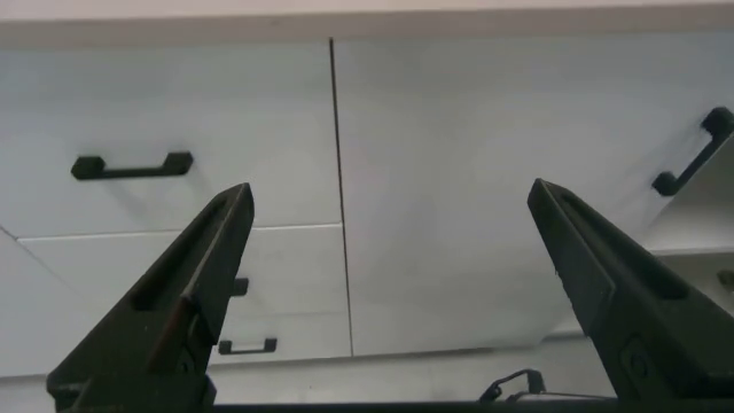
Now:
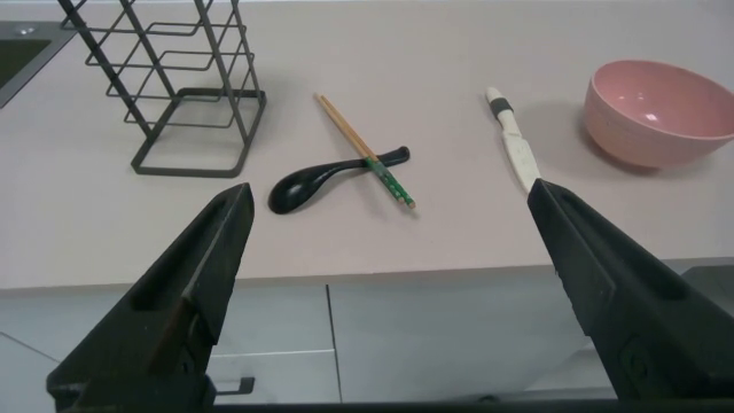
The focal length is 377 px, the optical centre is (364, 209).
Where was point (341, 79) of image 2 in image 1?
out of view
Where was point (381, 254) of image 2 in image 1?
out of view
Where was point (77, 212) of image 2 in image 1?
out of view
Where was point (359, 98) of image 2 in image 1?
out of view
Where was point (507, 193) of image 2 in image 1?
out of view
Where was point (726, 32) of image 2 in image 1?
out of view
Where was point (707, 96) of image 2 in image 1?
out of view
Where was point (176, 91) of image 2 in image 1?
out of view
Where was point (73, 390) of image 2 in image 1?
on the gripper
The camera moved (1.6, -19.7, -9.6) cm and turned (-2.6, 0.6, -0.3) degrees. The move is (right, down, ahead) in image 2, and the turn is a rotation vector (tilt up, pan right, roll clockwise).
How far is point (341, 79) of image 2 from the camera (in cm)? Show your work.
Same point in image 1: out of view, so can't triangulate
Depth by eye: about 50.1 cm
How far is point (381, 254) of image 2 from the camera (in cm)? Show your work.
Same point in image 1: out of view, so can't triangulate
Depth by eye: about 32.1 cm
